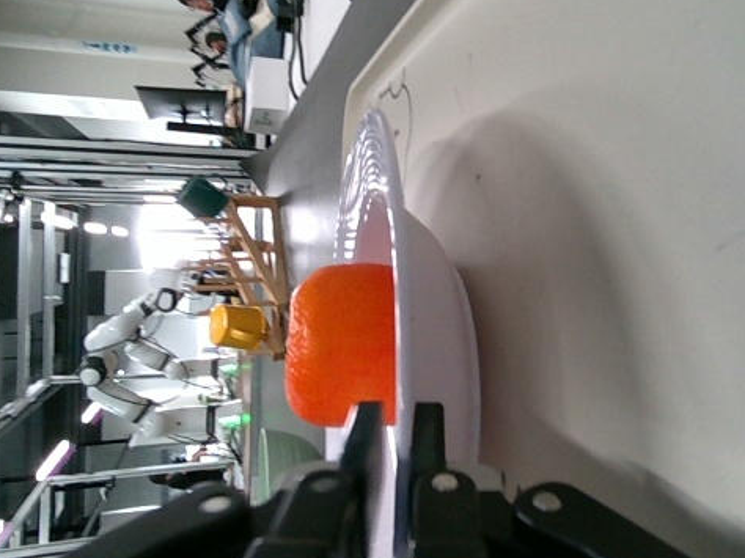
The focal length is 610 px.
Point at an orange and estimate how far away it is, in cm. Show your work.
Location: (341, 332)
Opposite edges: (340, 266), (340, 425)
Apparent size = 425 - 266 = 159 px
Real size ≈ 6.0 cm
Depth = focal length * real size / apparent size = 610 * 6.0 / 159 = 23.0 cm
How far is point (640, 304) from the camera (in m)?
0.135
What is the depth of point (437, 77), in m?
0.271
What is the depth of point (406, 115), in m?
0.318
